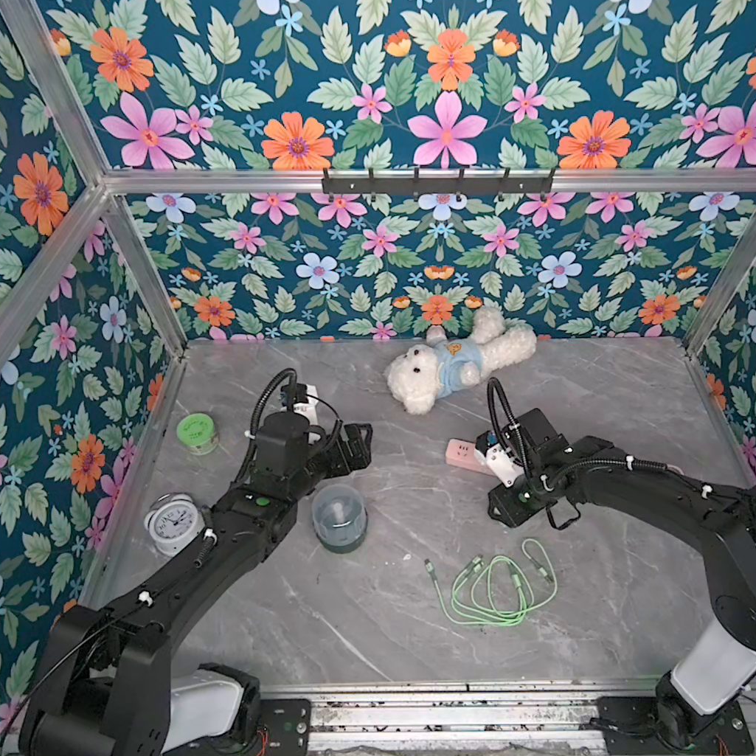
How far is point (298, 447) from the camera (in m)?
0.665
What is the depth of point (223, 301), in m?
1.174
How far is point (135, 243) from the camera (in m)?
1.036
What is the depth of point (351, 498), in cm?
88.9
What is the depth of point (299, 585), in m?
0.889
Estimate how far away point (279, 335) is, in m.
1.250
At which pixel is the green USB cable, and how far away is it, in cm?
(496, 591), 87.7 cm
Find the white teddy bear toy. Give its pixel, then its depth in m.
(418, 375), 1.062 m
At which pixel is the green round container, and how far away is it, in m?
(196, 431), 1.020 m
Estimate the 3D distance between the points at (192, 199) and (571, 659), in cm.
100.9
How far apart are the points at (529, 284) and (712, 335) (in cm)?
44.0
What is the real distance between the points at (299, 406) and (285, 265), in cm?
45.7
